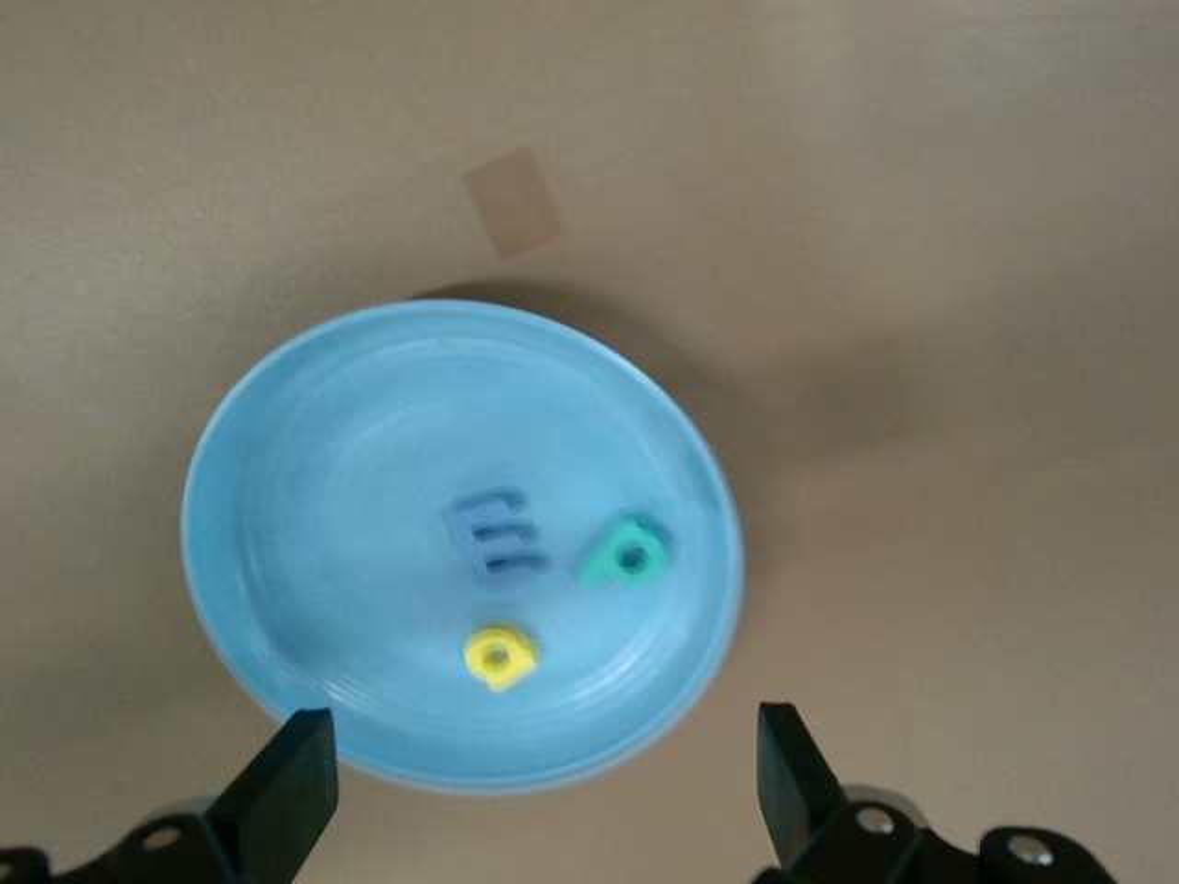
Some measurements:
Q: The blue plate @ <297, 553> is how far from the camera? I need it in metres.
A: About 0.271 metres.
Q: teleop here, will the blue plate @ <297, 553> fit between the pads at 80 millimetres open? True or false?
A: false
